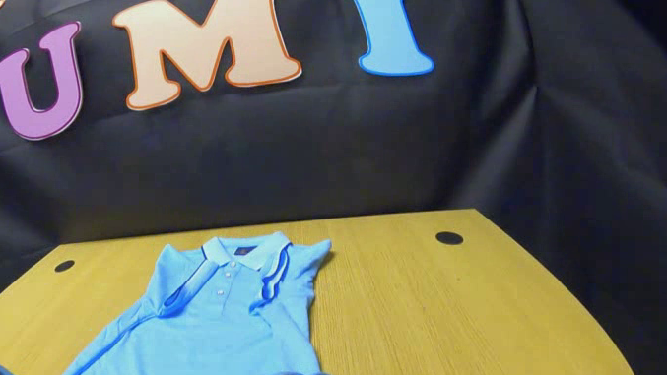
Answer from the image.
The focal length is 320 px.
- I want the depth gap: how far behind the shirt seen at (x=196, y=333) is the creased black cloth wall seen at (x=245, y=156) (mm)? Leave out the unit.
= 301
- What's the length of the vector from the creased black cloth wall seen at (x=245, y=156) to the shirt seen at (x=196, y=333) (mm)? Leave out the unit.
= 413
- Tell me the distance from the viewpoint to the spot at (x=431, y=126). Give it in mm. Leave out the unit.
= 678
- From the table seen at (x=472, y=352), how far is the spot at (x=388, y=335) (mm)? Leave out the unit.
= 108
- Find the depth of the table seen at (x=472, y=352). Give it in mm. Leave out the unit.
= 292
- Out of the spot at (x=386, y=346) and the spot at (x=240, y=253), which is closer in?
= spot at (x=386, y=346)
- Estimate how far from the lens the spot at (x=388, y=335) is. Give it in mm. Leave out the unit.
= 332
